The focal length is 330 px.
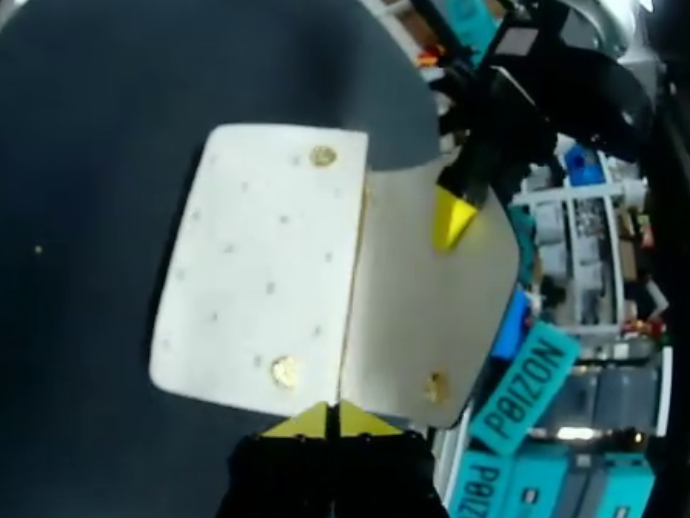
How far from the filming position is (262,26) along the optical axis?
319 millimetres

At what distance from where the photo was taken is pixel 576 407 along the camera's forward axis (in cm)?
84.8

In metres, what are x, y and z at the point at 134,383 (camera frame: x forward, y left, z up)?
(0.197, 0.158, -0.092)

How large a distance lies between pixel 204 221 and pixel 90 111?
139mm

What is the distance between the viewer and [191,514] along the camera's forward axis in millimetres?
205

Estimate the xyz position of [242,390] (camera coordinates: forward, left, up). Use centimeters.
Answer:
(18.1, 6.2, -8.0)

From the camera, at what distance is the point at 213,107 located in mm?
270

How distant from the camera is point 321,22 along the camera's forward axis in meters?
0.405

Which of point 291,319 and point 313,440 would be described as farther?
point 291,319

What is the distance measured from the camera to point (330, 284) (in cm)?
20.4

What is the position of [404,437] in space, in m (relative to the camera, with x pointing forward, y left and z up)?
(0.079, -0.017, -0.048)

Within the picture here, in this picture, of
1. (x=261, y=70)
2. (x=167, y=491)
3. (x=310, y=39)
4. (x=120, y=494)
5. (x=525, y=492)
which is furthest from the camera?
(x=525, y=492)

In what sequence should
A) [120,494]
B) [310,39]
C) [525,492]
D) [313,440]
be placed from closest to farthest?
[313,440]
[120,494]
[310,39]
[525,492]

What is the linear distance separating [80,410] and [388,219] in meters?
0.279

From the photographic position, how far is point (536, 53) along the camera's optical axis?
140 mm

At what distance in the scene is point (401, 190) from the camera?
0.255 meters

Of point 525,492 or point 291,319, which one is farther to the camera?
point 525,492

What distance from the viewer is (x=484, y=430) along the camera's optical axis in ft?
2.433

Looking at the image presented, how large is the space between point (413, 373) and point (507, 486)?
0.813 meters

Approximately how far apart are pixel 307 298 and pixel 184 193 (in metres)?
0.144

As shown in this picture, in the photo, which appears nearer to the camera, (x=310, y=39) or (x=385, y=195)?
(x=385, y=195)

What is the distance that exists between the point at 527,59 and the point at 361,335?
22.2cm

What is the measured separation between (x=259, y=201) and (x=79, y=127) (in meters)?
0.161
